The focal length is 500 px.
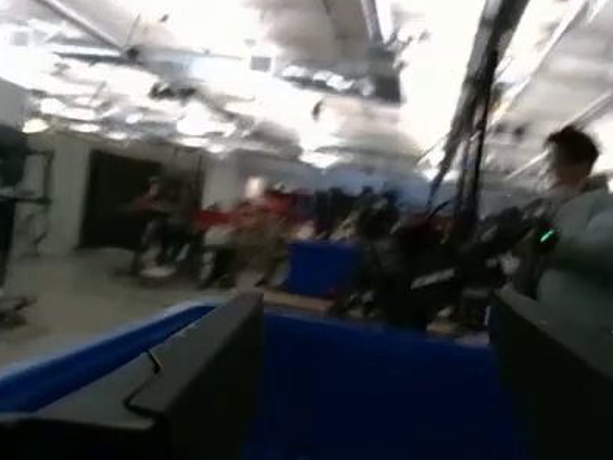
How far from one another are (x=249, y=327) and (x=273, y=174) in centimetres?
593.6

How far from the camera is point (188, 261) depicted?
6.087 meters

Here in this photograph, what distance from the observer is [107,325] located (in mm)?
4206

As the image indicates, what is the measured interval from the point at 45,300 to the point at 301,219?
2.673 metres

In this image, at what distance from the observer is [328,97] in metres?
5.875

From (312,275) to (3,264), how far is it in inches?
137.67

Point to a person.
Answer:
[590,241]

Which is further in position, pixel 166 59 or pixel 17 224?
pixel 166 59

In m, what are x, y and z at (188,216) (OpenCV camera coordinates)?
(-1.397, -0.158, 6.128)

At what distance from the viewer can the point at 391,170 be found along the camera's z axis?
5.742m

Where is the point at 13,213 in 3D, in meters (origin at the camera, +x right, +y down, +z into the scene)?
(-2.405, -0.134, 4.289)

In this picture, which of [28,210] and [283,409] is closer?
[283,409]

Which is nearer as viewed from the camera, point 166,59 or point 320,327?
point 320,327

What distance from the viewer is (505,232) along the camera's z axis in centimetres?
63.8

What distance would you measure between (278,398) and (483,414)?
20.4 cm

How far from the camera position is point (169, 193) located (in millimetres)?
6169

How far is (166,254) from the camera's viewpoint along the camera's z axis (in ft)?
20.109

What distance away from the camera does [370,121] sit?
5.804 m
